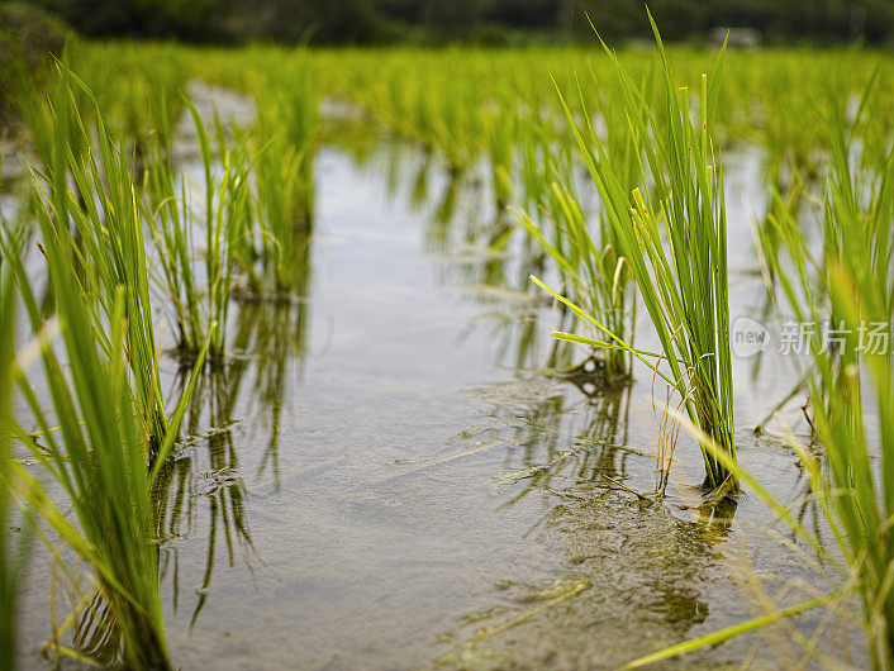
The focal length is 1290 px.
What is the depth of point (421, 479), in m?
1.143
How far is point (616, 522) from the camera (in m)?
1.074
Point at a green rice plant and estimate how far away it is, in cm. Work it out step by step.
Location: (673, 248)
Endpoints: (654, 24), (714, 491)
Size in pixels = sqrt((714 - 654)**2 + (491 - 24)**2) = 471 px
Actual size ~ 39.4 cm
Depth = focal length * actual size / size in pixels = 1290 * 39.4 / 471 = 107.9 cm
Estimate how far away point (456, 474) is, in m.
1.155
